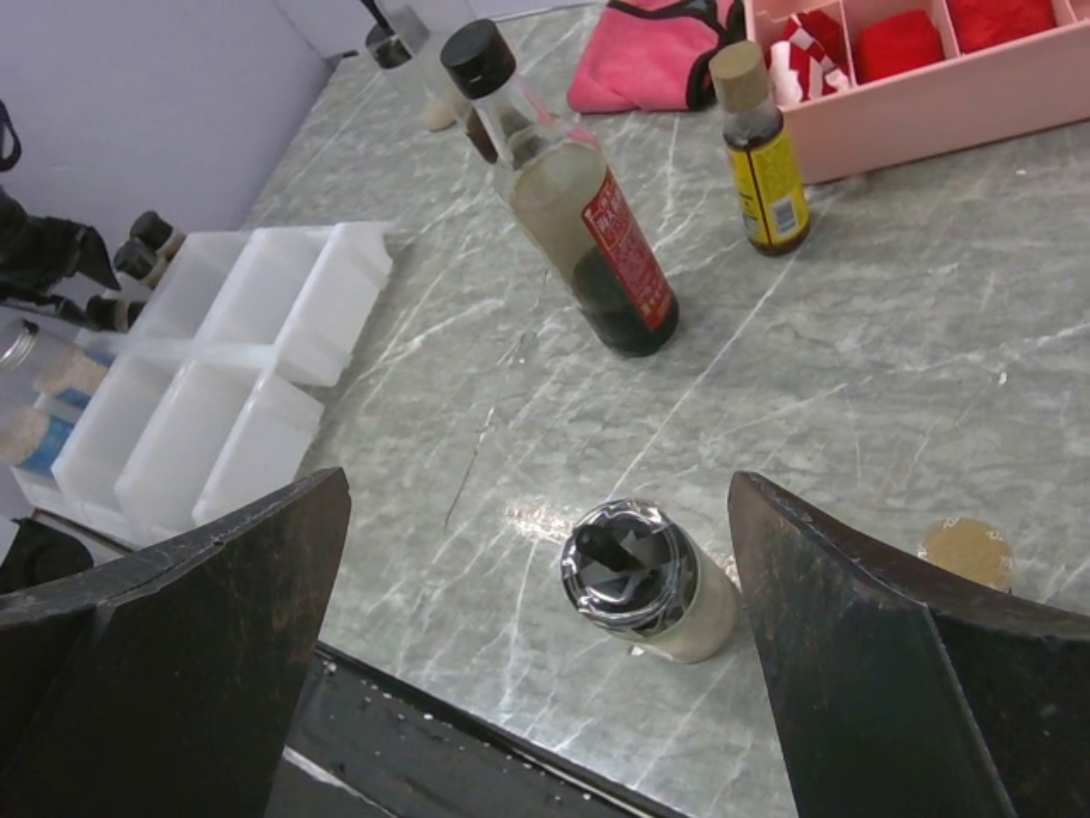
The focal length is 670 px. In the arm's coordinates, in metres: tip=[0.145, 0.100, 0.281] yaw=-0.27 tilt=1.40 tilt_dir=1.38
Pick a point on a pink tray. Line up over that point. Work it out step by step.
Pink tray: pixel (1024, 86)
Spot straight below the gripper: (773, 658)
Offset right in the image ≈ 0.205 m
Offset up in the image ≈ 0.311 m
Image right, in the arm's axes = (cos(yaw), sin(yaw)) = (cos(-0.27), sin(-0.27)) = (0.964, -0.267)
Image up, in the arm's axes = (-sin(yaw), cos(yaw)) = (0.267, 0.964)
Move = offset right × image right + offset up × image up = 0.205 × (0.964, -0.267) + 0.311 × (0.267, 0.964) = (0.281, 0.245) m
Target = tip + move = (0.145, 0.100) + (0.281, 0.245) = (0.426, 0.345) m
Length of the move = √(0.281² + 0.245²) = 0.373 m
Already lined up (within 0.02 m)? 0.373 ≥ 0.02, so no
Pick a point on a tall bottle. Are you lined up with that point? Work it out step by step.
Tall bottle: pixel (557, 186)
Spot straight below the gripper: (773, 658)
Offset right in the image ≈ -0.050 m
Offset up in the image ≈ 0.224 m
Image right, in the arm's axes = (cos(yaw), sin(yaw)) = (cos(-0.27), sin(-0.27)) = (0.964, -0.267)
Image up, in the arm's axes = (-sin(yaw), cos(yaw)) = (0.267, 0.964)
Move = offset right × image right + offset up × image up = -0.050 × (0.964, -0.267) + 0.224 × (0.267, 0.964) = (0.012, 0.229) m
Target = tip + move = (0.145, 0.100) + (0.012, 0.229) = (0.157, 0.329) m
Length of the move = √(0.012² + 0.229²) = 0.229 m
Lined up (within 0.02 m)? 0.229 ≥ 0.02, so no
